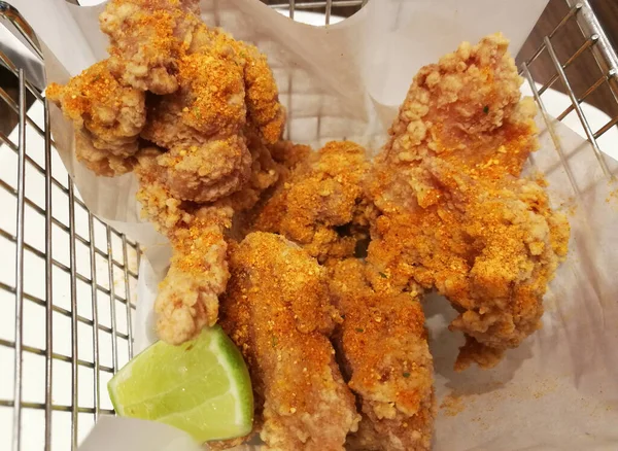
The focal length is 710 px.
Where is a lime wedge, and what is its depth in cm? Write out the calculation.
Position in the image: (189, 387)
Endpoints: (109, 381), (252, 393)
Size in the image = sqrt((252 - 109)^2 + (393 - 381)^2) = 144 px
True size ≈ 4.6 cm
Depth = focal length * true size / size in the image = 710 * 4.6 / 144 = 22.7 cm
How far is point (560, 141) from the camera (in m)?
0.263
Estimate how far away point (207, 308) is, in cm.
22.1
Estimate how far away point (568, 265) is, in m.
0.260
